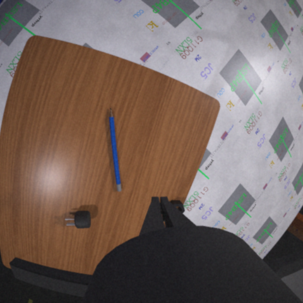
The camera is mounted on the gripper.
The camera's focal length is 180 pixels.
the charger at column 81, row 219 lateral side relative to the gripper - Left.
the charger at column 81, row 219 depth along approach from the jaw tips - 13.0 centimetres.
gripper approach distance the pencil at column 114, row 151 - 15.0 centimetres.
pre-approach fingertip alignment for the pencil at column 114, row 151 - Left by 6.6 centimetres, up by 3.5 centimetres.
